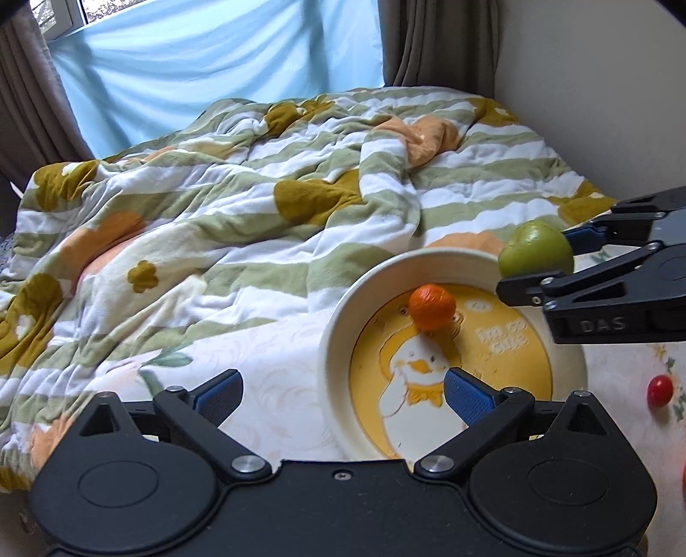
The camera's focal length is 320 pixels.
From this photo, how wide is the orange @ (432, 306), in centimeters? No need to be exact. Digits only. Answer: 3
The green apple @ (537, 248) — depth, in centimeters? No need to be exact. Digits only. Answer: 17
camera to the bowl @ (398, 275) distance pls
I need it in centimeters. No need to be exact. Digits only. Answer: 25
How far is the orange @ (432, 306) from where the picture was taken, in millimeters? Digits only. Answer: 219
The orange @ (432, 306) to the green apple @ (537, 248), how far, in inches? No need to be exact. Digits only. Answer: 3
